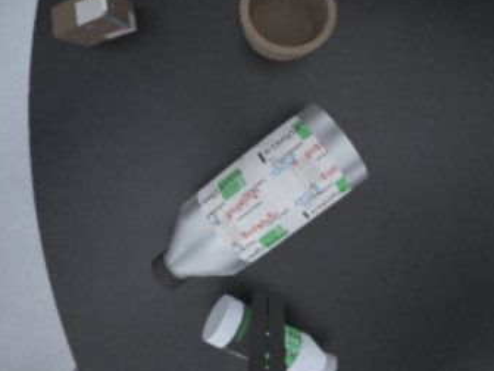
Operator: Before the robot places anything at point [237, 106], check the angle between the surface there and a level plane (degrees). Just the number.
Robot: 0
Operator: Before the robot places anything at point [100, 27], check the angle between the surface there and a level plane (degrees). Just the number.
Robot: 90
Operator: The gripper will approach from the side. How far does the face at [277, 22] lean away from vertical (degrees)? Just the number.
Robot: 90
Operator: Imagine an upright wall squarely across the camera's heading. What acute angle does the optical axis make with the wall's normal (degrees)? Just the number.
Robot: 74
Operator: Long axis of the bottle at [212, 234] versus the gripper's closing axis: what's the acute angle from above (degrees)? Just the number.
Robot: 38
